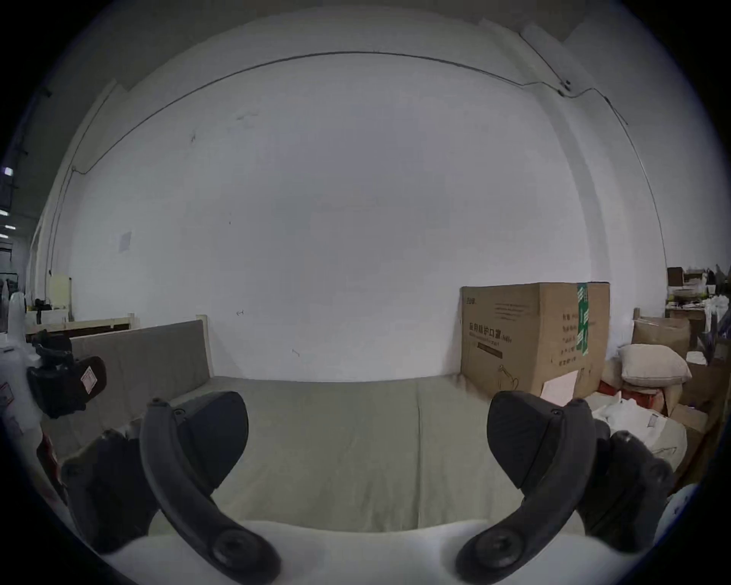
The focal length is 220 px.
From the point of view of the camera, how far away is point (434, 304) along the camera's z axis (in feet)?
3.700

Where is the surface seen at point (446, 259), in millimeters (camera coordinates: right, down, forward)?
(447, -181, 1127)

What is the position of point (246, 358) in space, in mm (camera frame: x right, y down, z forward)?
(-689, 380, 1097)

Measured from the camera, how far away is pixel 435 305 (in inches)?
44.39

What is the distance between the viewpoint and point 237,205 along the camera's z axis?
3.611ft

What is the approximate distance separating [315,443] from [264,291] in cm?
82.4

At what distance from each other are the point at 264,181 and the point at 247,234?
0.347m

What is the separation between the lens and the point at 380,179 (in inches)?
44.01

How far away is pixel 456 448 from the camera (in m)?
0.495

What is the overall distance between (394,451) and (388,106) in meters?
1.846

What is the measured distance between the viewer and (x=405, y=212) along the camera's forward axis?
1120mm

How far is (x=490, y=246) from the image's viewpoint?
1130mm

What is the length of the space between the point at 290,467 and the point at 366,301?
2.718 feet

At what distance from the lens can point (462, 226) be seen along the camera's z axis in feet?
3.696

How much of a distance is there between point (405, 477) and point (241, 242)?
4.312 ft

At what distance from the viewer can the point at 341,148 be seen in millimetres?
1115

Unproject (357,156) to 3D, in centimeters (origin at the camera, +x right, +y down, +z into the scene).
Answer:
(-4.8, -80.4, 111.6)

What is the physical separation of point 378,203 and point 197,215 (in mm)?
1185
